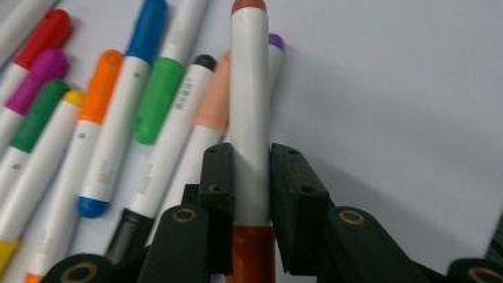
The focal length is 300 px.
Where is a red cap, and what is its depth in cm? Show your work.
Position in the image: (52, 32)
Endpoints: (25, 68), (66, 13)
Apparent span = sqrt((66 - 25)^2 + (68 - 13)^2) = 69 px
Actual span: about 4.6 cm
Distance from the camera = focal length * actual span / apparent span = 300 * 4.6 / 69 = 20.0 cm
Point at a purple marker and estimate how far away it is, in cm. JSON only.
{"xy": [50, 66], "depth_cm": 18.8}
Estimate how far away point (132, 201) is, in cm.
14.3
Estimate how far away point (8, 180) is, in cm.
17.8
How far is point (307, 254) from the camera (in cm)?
7.6
